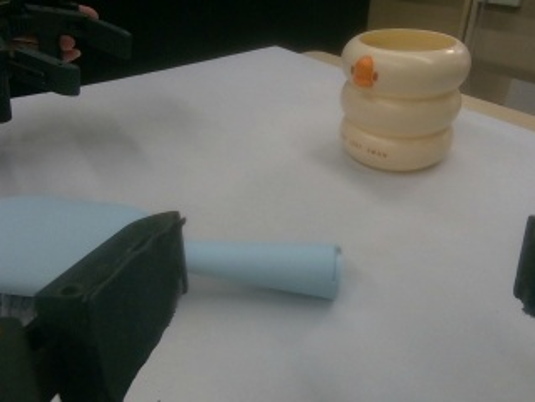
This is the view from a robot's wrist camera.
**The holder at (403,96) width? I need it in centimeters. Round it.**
10

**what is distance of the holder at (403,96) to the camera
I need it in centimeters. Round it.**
27

